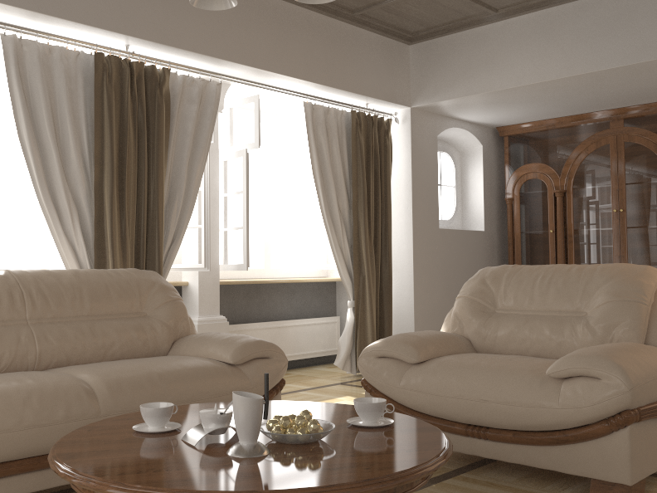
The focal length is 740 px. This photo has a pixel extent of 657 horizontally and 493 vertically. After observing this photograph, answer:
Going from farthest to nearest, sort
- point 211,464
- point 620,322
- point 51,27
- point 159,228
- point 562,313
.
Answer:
1. point 159,228
2. point 51,27
3. point 562,313
4. point 620,322
5. point 211,464

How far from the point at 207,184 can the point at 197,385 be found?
7.65 ft

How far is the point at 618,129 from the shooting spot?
6750mm

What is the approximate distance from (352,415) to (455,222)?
5.16 meters

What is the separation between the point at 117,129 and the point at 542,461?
3.01m

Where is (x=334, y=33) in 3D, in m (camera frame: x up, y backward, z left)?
(1.68, -5.78, -0.05)

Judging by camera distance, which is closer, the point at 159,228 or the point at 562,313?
the point at 562,313

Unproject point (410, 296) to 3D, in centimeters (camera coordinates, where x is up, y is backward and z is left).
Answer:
(-44, -649, -71)

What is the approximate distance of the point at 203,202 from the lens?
5.21 m

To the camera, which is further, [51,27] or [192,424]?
[51,27]

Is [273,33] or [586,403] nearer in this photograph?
[586,403]

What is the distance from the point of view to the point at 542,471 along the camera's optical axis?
3257mm

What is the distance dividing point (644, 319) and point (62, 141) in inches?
127

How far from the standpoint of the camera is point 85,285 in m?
3.52

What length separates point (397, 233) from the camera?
21.6 feet

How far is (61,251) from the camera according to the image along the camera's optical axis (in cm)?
423

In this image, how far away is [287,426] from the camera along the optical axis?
2098 millimetres

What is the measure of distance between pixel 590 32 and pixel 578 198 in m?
1.94

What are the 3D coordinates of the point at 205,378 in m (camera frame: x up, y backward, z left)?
(-0.58, -3.22, 0.54)

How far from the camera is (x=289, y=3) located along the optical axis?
5413 millimetres

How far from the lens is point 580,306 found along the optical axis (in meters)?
3.50

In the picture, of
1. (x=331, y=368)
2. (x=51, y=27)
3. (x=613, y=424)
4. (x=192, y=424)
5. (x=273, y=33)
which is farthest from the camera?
(x=331, y=368)

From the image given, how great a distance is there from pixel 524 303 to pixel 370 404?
1.63 metres
